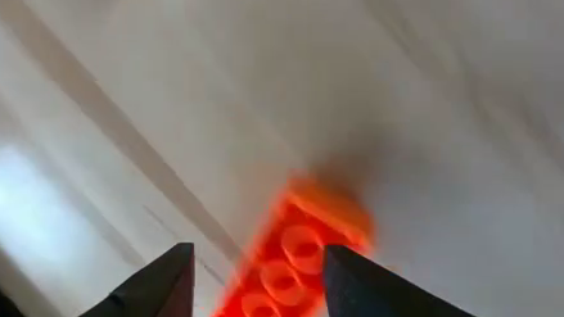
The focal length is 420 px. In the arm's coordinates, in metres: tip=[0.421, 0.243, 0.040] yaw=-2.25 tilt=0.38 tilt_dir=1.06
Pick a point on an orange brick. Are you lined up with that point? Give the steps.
Orange brick: at (292, 270)
Going straight down, the gripper lands at: (289, 224)
Offset right in the picture ~ 0.003 m
Offset up in the picture ~ -0.016 m
Picture right, in the arm's axes = (cos(yaw), sin(yaw)) = (cos(-2.25), sin(-2.25)) = (-0.628, -0.778)
Picture up, in the arm's axes = (-sin(yaw), cos(yaw)) = (0.778, -0.628)
Move = offset right * picture right + offset up * picture up = 0.003 * (-0.628, -0.778) + (-0.016) * (0.778, -0.628) = (-0.014, 0.008) m
Target = tip + move = (0.421, 0.243) + (-0.014, 0.008) = (0.407, 0.251) m
Length of the move = sqrt((-0.014)**2 + 0.008**2) = 0.016 m
Lined up (within 0.02 m)? 0.016 < 0.02, so yes
